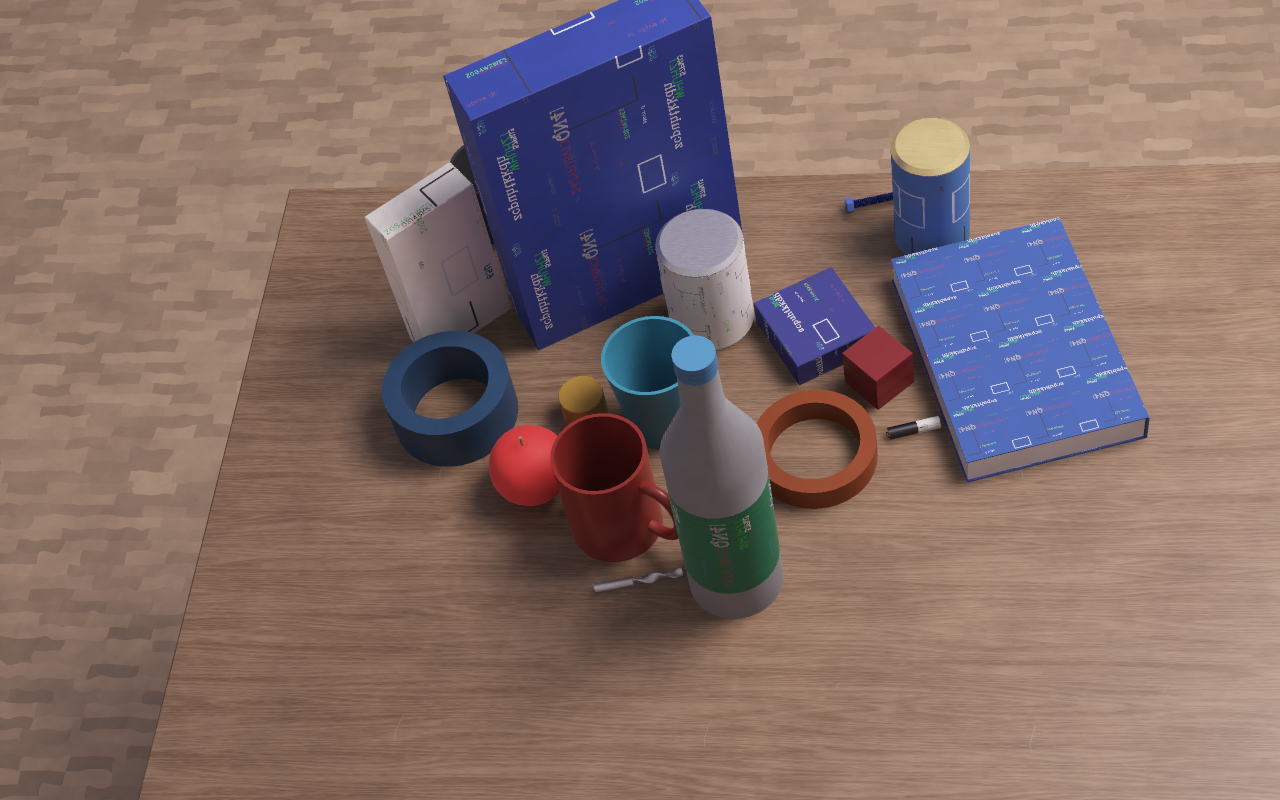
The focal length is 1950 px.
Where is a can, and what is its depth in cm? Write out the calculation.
Position in the image: (706, 275)
Endpoints: (663, 286), (747, 273)
Size in pixels = √((747 - 663)² + (286 - 273)²) = 85 px
True size ≈ 7.1 cm
Depth = focal length · true size / size in pixels = 1950 · 7.1 / 85 = 162.9 cm
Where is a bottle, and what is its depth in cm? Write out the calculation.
Position in the image: (719, 491)
Endpoints: (666, 484), (767, 469)
Size in pixels = √((767 - 666)² + (484 - 469)²) = 102 px
True size ≈ 7.4 cm
Depth = focal length · true size / size in pixels = 1950 · 7.4 / 102 = 141.5 cm
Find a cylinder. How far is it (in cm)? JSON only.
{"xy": [581, 398], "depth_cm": 165.6}
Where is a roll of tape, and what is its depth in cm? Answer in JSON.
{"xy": [826, 410], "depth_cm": 163.2}
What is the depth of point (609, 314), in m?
1.734
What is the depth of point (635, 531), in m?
1.563
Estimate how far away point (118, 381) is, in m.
2.765
